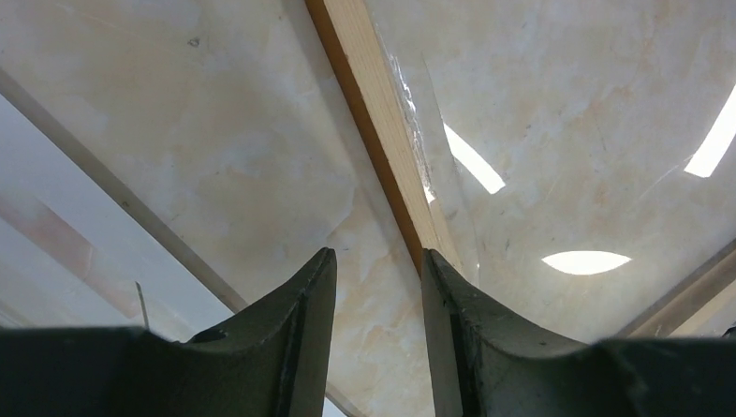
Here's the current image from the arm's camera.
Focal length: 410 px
closer one (the spot at (210, 8), the spot at (386, 241)) = the spot at (210, 8)
direct distance the spot at (381, 119)–the spot at (436, 262) = 63 millimetres
the spot at (381, 119) z distance from camera = 158 millimetres
measured depth of the spot at (595, 172) = 233 millimetres
distance from the spot at (41, 132) to the spot at (210, 8) = 69 millimetres
camera-to-spot at (436, 262) distance = 127 millimetres
sensor-to-spot at (41, 132) distance = 133 millimetres
